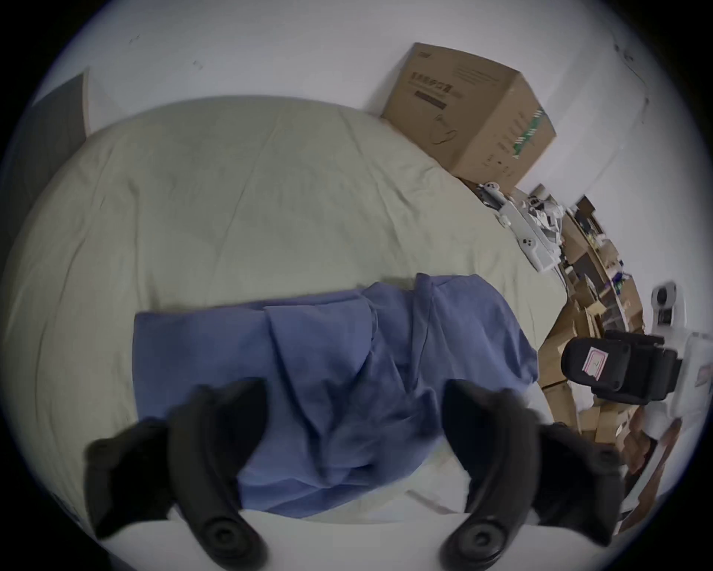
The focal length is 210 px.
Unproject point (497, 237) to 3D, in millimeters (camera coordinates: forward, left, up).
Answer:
(478, -376, 131)

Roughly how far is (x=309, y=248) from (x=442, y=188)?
0.45 m

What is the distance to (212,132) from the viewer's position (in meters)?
0.30

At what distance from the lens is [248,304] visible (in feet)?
0.55

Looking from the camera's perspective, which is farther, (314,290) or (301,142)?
(301,142)

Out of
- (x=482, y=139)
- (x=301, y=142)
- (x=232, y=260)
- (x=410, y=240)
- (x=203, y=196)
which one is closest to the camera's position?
(x=232, y=260)

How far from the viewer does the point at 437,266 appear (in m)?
0.29

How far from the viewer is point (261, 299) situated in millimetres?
176

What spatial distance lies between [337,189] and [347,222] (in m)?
0.08

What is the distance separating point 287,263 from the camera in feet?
0.67

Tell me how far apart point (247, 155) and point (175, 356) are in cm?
33.6

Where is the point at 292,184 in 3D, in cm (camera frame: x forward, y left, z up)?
(27.7, 9.3, 14.8)

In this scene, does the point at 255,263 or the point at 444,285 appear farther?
the point at 444,285

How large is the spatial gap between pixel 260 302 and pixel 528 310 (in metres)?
0.49

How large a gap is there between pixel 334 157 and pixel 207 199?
0.27 m

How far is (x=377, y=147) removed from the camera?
0.50 m

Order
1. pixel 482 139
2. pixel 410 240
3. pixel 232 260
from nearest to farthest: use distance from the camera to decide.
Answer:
pixel 232 260 < pixel 410 240 < pixel 482 139

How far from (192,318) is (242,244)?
99 millimetres

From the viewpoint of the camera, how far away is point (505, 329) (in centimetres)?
21.8

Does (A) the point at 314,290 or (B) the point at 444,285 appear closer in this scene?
(A) the point at 314,290

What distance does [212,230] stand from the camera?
7.52 inches

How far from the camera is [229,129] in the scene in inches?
12.81

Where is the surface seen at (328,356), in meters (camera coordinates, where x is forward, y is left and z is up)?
(0.144, 0.020, -0.050)
